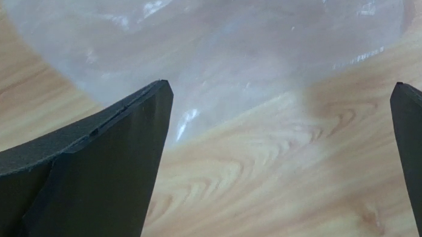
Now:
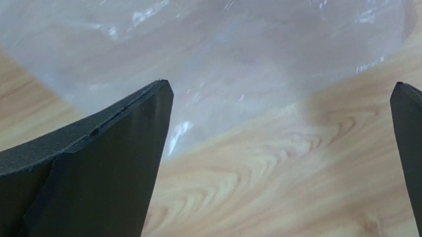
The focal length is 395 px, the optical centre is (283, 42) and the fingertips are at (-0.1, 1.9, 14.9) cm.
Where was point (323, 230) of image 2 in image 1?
[323, 219]
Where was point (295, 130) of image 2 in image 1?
[296, 121]
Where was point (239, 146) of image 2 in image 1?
[242, 136]
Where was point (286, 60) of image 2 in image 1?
[290, 51]
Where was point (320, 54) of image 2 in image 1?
[322, 45]
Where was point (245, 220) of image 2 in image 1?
[247, 209]
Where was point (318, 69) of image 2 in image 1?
[320, 59]
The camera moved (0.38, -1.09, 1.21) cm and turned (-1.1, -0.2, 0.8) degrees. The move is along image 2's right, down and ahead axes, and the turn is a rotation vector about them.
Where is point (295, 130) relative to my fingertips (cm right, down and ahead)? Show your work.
Match in image 1: (296, 121)
Lens distortion: small
Without the rotation = (296, 121) rotated by (1.1, 0.2, -0.8) degrees = (298, 113)
Disparity in y = 113 - 130 = -17 px
Pixels from centre = 113 - 42 = 71 px
Depth = (focal length · move down - pixels from centre · move ahead) / disparity = (395 · (-1.09) - 71 · 1.21) / (-17) = (-430.55 - 85.91) / (-17) = -516.46 / (-17) = 30.4 cm
Right of the camera = (x - centre x) · depth / focal length = (295 - 283) · 30.4 / 395 = 0.9 cm
Down from the camera = (y - centre y) · depth / focal length = (130 - 42) · 30.4 / 395 = 6.8 cm
From the fingertips = (right, down, depth) - fingertips = (0.9, 6.8, 30.4) - (-0.1, 1.9, 14.9) = (1.0, 4.9, 15.5) cm
Between the fingers? no
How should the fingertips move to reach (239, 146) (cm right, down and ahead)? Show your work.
Match in image 1: (242, 136)
Lens distortion: small
Without the rotation = (242, 136) rotated by (1.1, 0.2, -0.8) degrees = (245, 129)
Disparity in y = 129 - 146 = -17 px
Pixels from centre = 129 - 42 = 87 px
Depth = (focal length · move down - pixels from centre · move ahead) / disparity = (395 · (-1.09) - 87 · 1.21) / (-17) = (-430.55 - 105.27) / (-17) = -535.82 / (-17) = 31.5 cm
Right of the camera = (x - centre x) · depth / focal length = (239 - 283) · 31.5 / 395 = -3.5 cm
Down from the camera = (y - centre y) · depth / focal length = (146 - 42) · 31.5 / 395 = 8.3 cm
From the fingertips = (right, down, depth) - fingertips = (-3.5, 8.3, 31.5) - (-0.1, 1.9, 14.9) = (-3.4, 6.4, 16.6) cm
Between the fingers? no
